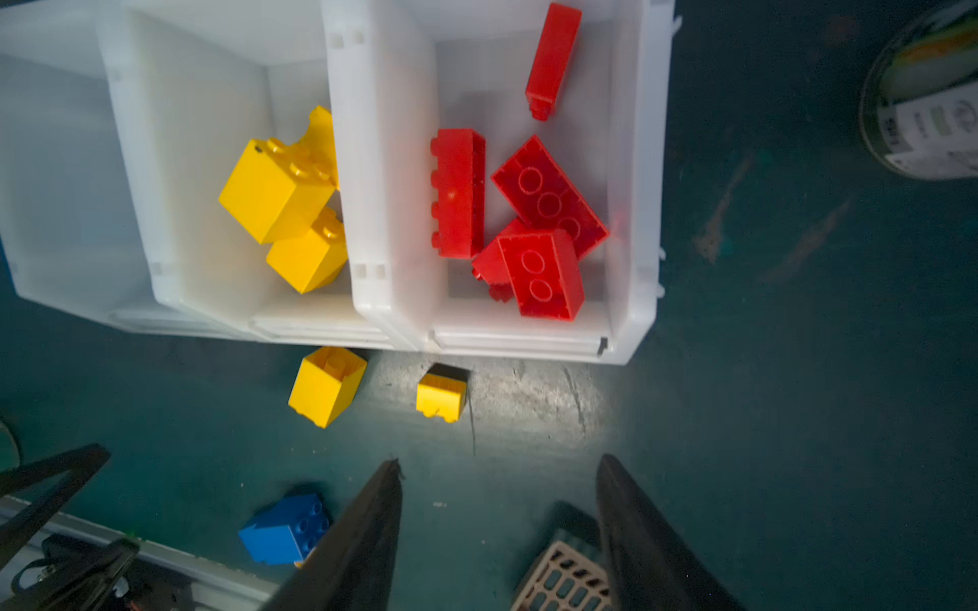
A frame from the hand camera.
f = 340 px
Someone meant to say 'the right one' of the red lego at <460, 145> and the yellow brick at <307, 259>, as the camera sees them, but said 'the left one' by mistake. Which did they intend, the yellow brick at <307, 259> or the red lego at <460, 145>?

the red lego

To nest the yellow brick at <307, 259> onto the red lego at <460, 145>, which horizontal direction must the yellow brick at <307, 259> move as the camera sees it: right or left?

right

